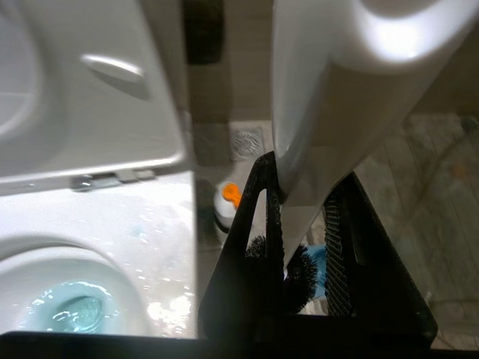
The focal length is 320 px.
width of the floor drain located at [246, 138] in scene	4 inches
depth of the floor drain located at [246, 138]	37 inches
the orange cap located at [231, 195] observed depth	23 inches
